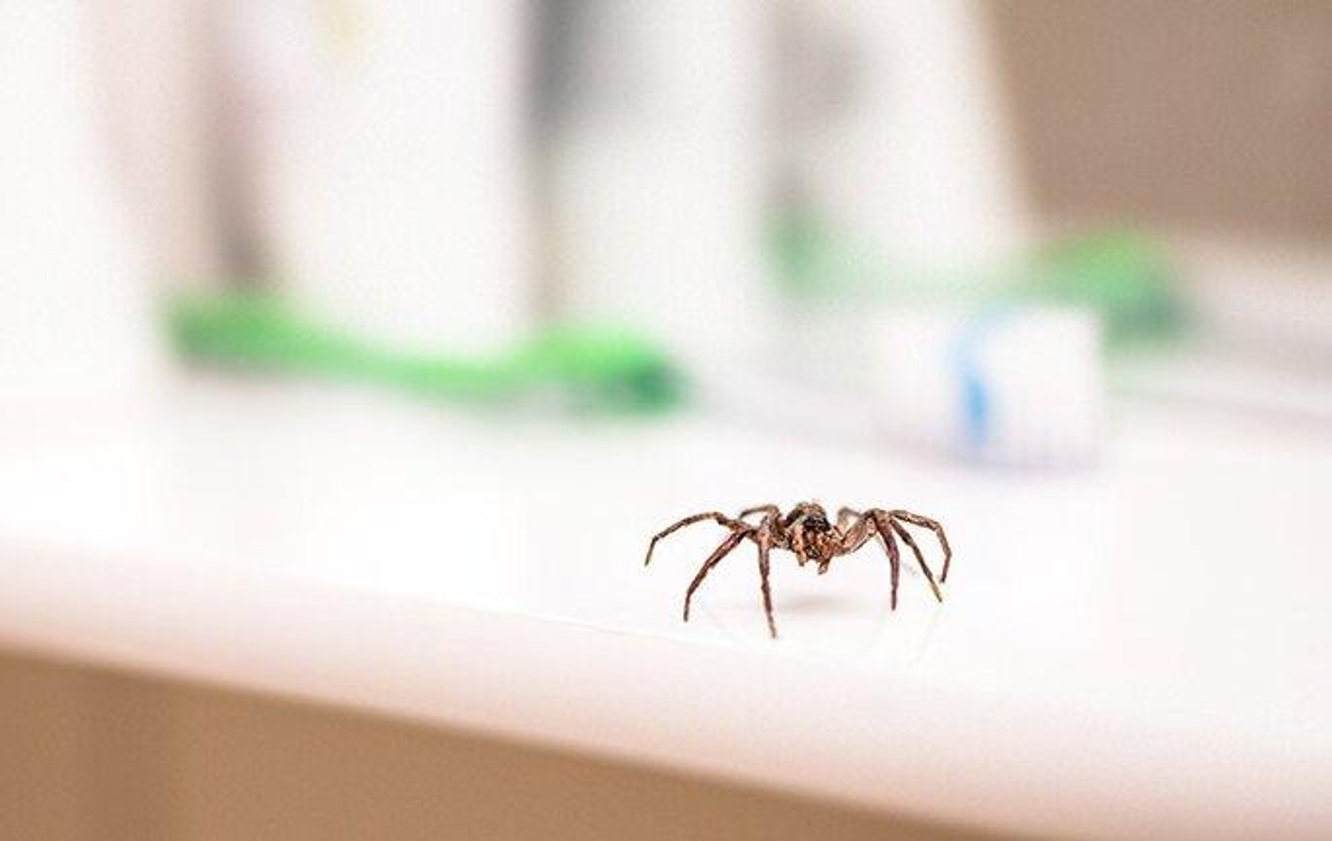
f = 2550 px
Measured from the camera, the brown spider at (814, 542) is 30.1cm away.
